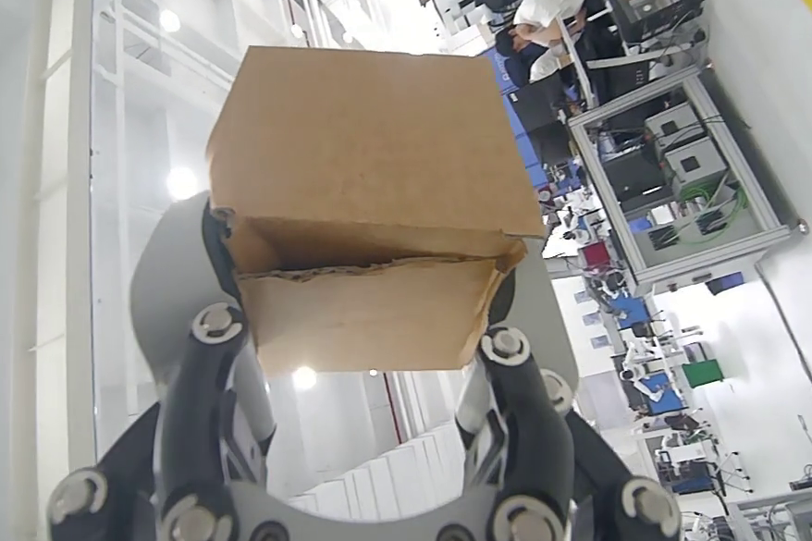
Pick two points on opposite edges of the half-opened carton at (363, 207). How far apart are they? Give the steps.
Actual span ≈ 7.4 cm
Opposite edges: (216, 212), (536, 203)
Span in the image = √((536 - 216)² + (212 - 203)²) = 320 px
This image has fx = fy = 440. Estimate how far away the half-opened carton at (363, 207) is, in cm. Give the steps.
Depth = focal length · actual span / span in the image = 440 · 7.4 / 320 = 10.2 cm
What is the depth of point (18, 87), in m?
5.355
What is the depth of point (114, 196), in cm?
568.3
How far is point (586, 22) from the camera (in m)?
2.956
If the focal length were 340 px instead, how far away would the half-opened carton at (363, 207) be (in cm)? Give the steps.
Depth = focal length · actual span / span in the image = 340 · 7.4 / 320 = 7.9 cm
